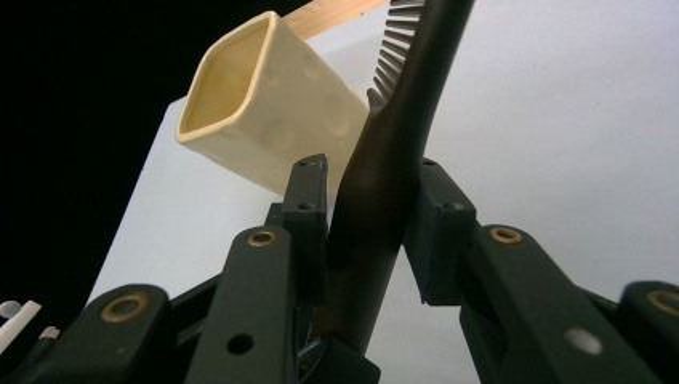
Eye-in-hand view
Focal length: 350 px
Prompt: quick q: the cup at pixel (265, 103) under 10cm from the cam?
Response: no

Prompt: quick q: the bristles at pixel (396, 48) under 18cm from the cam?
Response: yes

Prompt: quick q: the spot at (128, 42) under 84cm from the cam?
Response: no

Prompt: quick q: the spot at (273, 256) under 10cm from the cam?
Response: yes

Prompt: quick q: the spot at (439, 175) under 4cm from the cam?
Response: no

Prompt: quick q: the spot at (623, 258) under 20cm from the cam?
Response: yes

